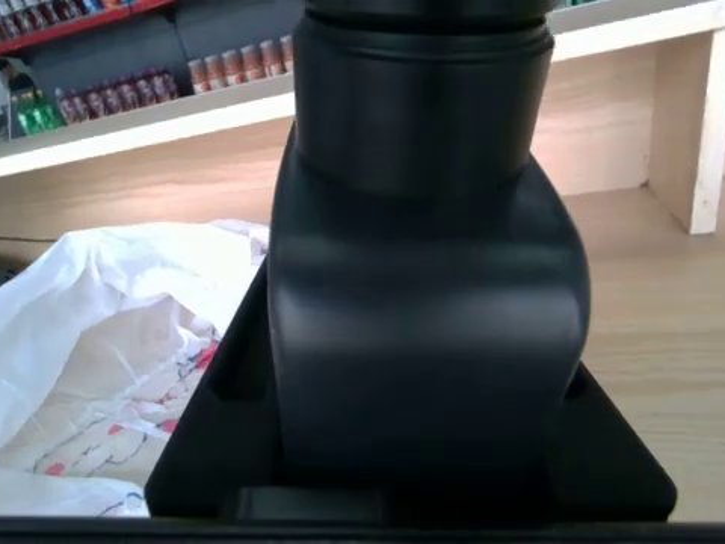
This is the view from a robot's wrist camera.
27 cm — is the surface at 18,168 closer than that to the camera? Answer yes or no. No
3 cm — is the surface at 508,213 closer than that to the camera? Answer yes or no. No
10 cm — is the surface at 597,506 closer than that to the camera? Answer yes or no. Yes
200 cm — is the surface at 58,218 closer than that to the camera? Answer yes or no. Yes
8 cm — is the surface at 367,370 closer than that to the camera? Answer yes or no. Yes
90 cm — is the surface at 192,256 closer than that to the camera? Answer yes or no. Yes
